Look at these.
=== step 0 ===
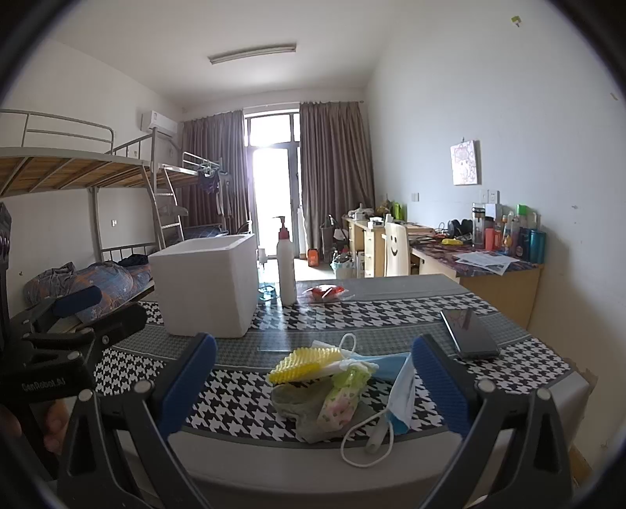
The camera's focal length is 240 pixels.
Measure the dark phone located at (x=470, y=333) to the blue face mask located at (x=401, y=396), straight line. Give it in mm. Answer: 211mm
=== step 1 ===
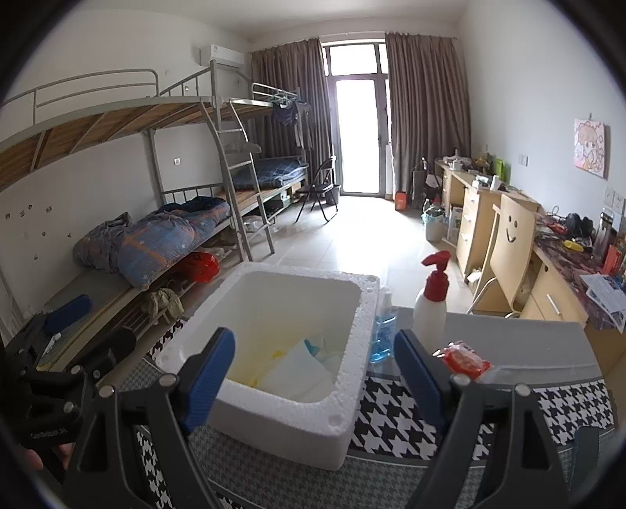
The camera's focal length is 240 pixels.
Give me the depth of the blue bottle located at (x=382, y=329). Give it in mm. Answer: 295mm
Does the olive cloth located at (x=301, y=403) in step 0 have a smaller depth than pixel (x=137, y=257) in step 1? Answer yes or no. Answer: Yes
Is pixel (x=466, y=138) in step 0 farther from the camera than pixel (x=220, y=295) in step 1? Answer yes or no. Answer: Yes
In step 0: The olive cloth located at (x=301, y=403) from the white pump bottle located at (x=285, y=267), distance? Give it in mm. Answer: 317mm
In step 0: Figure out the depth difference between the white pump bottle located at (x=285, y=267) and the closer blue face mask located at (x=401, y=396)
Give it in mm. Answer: 296mm
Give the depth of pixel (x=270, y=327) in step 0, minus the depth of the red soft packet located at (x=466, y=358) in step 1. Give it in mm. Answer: 152mm
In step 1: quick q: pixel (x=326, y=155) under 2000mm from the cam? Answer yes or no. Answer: No
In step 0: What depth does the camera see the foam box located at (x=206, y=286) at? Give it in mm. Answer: 368mm
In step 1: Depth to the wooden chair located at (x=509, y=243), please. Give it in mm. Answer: 803mm
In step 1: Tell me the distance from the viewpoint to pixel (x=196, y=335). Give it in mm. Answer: 205mm
